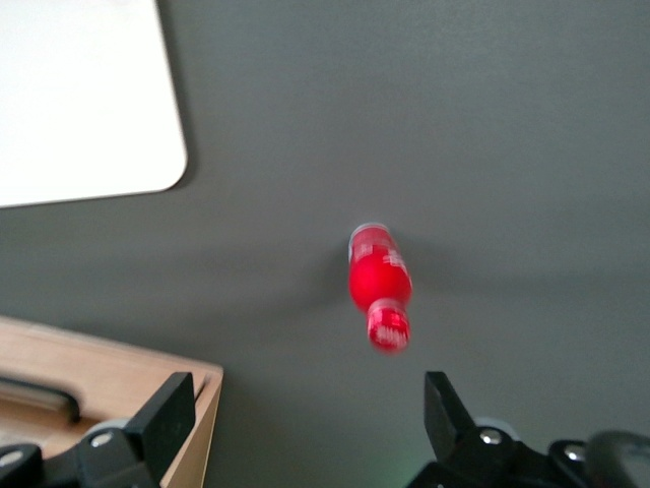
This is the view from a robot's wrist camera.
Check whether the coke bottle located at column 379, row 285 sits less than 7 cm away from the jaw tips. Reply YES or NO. NO
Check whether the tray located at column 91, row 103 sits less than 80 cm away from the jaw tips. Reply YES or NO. YES
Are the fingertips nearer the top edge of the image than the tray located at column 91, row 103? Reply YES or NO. NO
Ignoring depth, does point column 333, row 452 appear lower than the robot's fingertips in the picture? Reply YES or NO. YES
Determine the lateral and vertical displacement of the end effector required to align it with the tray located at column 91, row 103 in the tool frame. 22.5 cm left, 16.2 cm up
